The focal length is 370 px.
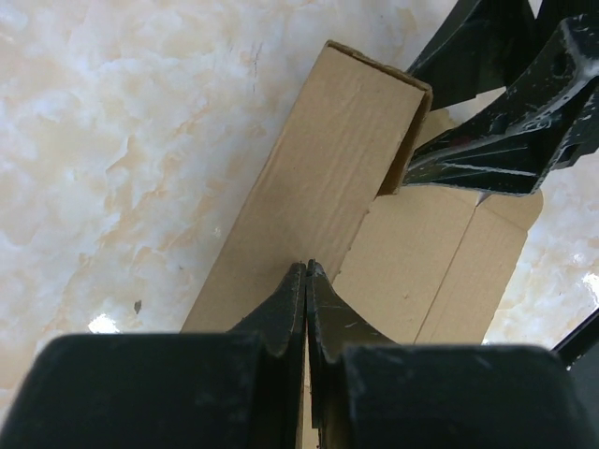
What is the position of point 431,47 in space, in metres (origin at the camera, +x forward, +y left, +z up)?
(0.191, -0.067, 0.094)

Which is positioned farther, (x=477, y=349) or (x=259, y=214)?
(x=259, y=214)

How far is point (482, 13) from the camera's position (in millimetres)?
168

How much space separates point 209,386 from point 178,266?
0.221 metres

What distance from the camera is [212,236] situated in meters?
0.242

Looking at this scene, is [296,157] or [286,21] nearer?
[296,157]

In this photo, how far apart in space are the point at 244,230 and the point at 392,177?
0.241 ft

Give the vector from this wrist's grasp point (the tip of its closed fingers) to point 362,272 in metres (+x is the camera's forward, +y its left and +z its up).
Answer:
(0.110, -0.040, -0.015)

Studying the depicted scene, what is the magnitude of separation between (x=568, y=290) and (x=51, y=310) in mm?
379

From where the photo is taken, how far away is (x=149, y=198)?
235mm

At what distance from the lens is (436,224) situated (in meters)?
0.267

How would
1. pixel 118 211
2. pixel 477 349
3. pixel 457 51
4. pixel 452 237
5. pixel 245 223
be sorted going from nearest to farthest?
1. pixel 477 349
2. pixel 245 223
3. pixel 457 51
4. pixel 118 211
5. pixel 452 237

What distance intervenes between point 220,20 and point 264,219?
0.161 meters

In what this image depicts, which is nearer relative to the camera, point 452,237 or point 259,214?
point 259,214

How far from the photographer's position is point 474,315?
0.271m

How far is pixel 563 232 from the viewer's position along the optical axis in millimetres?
290

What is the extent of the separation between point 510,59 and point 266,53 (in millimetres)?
148

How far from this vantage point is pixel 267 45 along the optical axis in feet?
0.802

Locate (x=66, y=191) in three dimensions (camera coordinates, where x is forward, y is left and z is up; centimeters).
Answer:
(22.6, 14.8, 2.1)

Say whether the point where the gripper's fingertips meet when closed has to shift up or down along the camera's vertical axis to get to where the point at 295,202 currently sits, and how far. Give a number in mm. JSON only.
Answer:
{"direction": "up", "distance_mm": 29}

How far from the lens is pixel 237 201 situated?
0.802ft

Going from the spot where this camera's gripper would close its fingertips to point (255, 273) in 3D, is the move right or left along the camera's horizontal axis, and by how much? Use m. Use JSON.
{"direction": "left", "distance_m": 0.021}

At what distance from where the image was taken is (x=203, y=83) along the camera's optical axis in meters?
0.238

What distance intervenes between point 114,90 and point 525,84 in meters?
0.226

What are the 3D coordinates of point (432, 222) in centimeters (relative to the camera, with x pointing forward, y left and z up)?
(26.6, -9.4, 0.2)

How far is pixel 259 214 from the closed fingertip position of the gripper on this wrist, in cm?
3.2

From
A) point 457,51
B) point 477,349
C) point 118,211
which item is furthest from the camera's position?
point 118,211
